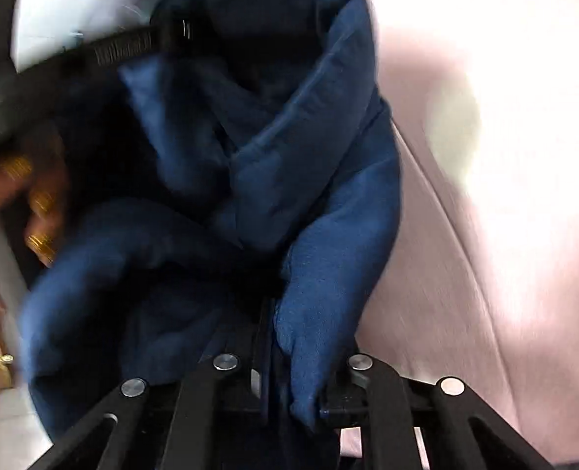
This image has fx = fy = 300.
From the viewpoint of this photo, the spot at <508, 317> is 118 mm away.
In this image, the depth of the spot at <403, 100> is roughly 147 mm.
In camera coordinates, the spot at <520, 370> has a depth of 112 mm.
The camera sees the spot at <539, 309> at a depth of 106 mm.
The estimated depth of the spot at <477, 150> from the camera is 123 mm.
In camera coordinates, the spot at <533, 251> has a depth of 108 mm.
The distance between the lens and the spot at <394, 86> is 149 mm.
